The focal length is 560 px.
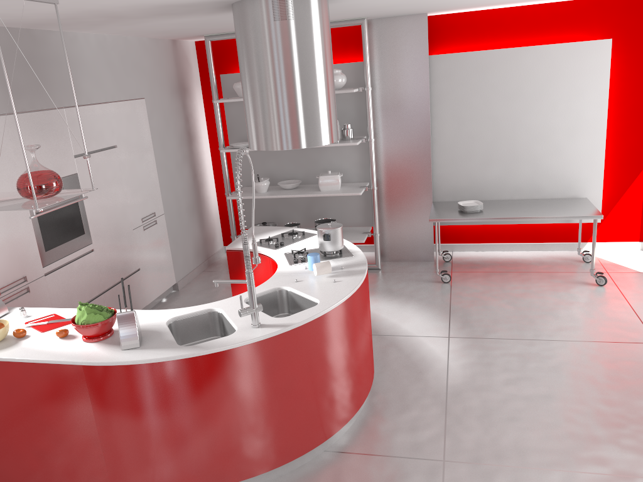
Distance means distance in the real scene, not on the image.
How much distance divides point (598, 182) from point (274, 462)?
4.44 metres

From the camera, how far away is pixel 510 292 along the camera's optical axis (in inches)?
207

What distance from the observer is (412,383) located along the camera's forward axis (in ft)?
12.7

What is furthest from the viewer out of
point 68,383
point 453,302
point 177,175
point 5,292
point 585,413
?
point 177,175

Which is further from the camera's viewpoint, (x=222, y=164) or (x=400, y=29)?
(x=222, y=164)

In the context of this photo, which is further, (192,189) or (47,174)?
(192,189)

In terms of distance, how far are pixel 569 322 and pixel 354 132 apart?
115 inches

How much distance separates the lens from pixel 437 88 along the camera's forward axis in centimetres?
574

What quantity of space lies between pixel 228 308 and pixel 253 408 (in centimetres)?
60

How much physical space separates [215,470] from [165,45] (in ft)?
14.8

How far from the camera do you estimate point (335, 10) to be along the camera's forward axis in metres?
4.60

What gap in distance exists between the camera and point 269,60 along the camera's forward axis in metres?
3.54

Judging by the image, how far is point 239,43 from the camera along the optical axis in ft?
12.0

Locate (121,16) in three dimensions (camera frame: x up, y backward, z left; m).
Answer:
(1.53, -3.79, 1.36)

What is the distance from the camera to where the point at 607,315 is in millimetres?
4623

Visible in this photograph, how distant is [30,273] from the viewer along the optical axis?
3.98 metres

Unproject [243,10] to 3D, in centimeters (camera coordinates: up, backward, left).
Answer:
(146, -353, 50)

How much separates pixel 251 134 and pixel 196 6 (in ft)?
2.90

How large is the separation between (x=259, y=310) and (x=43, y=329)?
126 cm

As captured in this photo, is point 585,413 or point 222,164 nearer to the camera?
point 585,413

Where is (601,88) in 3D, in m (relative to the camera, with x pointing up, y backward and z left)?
(1.48, -5.40, -2.71)

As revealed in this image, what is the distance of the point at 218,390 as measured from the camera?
2.77m

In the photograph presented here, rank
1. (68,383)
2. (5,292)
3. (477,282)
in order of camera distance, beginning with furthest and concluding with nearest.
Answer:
(477,282) > (5,292) > (68,383)
